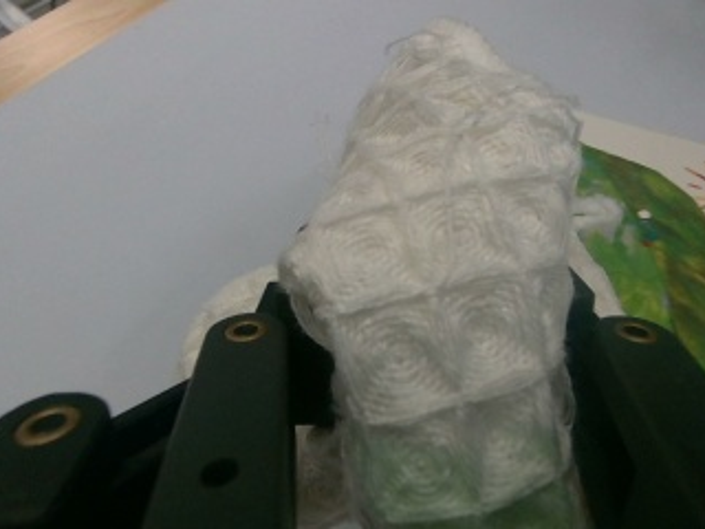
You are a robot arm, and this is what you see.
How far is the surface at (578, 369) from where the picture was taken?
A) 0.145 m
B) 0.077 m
B

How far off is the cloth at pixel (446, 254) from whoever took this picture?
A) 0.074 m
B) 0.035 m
A

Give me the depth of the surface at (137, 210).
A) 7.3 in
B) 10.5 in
B

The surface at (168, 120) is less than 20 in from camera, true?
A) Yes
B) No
A

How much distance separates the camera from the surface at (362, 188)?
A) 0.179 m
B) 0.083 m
B

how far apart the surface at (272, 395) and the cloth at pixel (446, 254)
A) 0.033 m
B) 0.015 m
A

